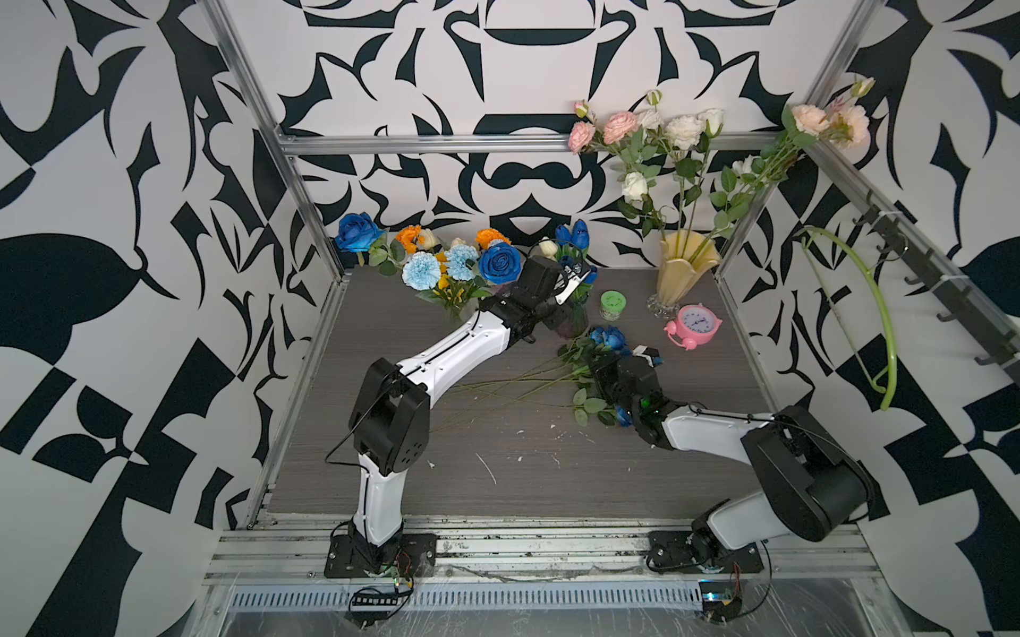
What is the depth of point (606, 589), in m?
0.723
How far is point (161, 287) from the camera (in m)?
0.647
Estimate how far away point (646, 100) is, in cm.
88.0
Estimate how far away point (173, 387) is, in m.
0.661
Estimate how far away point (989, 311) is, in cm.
56.0
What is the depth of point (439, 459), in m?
0.874
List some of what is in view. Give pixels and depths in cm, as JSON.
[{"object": "blue orange mixed bouquet", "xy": [449, 270], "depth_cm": 73.5}, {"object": "black hook rail", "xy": [960, 305], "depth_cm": 56.4}, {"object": "white rose stems", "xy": [687, 135], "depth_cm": 87.1}]
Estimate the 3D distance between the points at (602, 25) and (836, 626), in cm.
116.4
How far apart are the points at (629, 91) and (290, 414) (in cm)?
108.6
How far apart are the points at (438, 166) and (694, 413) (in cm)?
80.4
